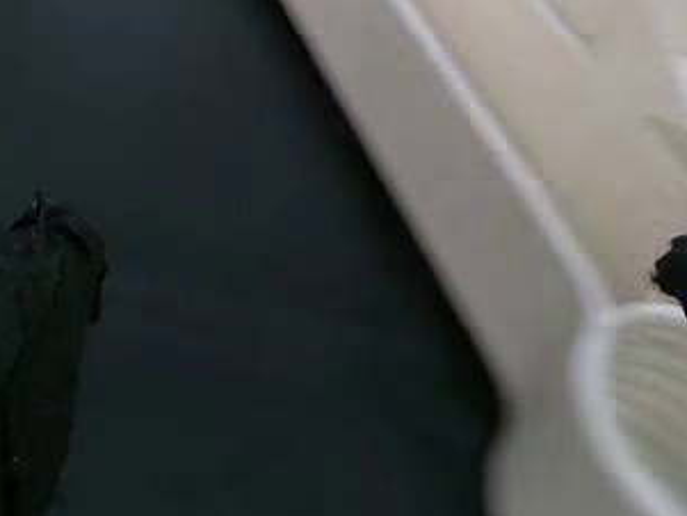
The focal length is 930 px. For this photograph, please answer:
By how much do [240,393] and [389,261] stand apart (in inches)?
1.95

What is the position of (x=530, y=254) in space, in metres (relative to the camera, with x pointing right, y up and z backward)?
(0.035, 0.001, -0.175)

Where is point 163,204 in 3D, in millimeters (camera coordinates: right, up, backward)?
(-36, 11, -186)

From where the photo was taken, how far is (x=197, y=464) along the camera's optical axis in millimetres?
151

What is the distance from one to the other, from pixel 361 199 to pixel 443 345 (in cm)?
4.0

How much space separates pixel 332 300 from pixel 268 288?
0.043 feet

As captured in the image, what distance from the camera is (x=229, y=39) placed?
23.2 centimetres

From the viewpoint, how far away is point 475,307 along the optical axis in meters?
0.188

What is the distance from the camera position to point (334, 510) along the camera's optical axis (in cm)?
15.5

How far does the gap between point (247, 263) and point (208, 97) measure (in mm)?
51

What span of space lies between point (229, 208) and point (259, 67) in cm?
5.3

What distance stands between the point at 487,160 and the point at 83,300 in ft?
0.364

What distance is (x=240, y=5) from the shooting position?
246 mm

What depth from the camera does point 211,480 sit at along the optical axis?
15.1cm

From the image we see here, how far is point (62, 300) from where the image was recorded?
3.35 inches

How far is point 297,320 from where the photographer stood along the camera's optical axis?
0.586 ft

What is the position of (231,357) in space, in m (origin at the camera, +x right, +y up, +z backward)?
(-0.020, -0.017, -0.168)

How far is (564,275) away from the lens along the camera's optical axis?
0.553 ft
